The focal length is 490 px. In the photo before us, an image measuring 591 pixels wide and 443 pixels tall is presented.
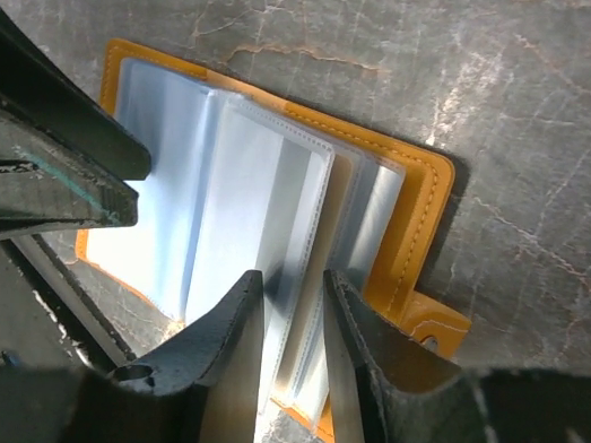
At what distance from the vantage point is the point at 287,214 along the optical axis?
0.157 m

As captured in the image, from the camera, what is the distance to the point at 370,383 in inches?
2.62

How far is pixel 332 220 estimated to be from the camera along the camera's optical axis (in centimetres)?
15.0

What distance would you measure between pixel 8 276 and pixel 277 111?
232 mm

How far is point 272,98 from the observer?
166 mm

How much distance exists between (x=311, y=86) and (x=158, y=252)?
0.095 metres

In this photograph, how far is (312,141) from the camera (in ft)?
0.485

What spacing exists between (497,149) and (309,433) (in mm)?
121

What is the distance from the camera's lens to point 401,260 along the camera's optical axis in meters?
0.145

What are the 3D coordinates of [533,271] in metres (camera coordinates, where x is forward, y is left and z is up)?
(0.127, -0.062, -0.013)

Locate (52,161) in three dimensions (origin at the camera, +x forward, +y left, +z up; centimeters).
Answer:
(14.9, 7.4, 1.8)

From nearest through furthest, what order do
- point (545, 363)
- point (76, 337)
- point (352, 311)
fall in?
point (352, 311) < point (545, 363) < point (76, 337)

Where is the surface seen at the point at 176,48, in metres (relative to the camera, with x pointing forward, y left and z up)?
(0.191, 0.046, 0.068)

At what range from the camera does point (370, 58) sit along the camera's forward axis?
0.474 ft

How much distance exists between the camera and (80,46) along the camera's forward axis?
22.8 cm

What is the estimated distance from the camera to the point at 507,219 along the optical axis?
12.8cm

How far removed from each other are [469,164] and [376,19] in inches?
1.97

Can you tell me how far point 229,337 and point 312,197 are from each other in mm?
68

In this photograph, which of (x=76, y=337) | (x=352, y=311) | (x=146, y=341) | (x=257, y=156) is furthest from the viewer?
(x=76, y=337)

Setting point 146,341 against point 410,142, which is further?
point 146,341

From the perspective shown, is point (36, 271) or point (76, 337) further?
point (36, 271)

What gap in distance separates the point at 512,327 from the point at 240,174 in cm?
9.8

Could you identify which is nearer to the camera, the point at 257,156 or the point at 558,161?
the point at 558,161
